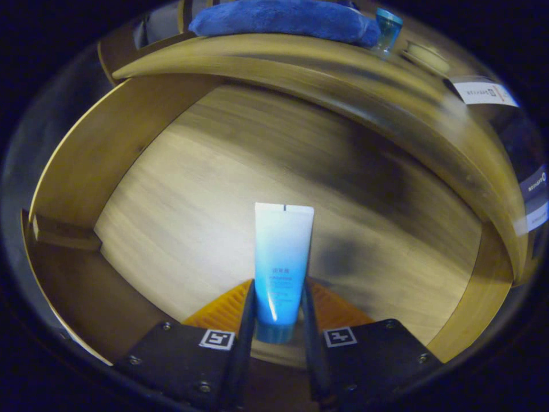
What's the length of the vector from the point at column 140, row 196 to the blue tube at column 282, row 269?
17cm.
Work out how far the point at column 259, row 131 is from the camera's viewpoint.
19cm.
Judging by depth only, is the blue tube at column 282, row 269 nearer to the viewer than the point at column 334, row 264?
Yes.
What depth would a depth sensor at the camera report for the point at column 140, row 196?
16cm.
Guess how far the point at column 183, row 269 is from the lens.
14cm.
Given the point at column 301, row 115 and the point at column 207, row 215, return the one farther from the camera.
The point at column 301, row 115.
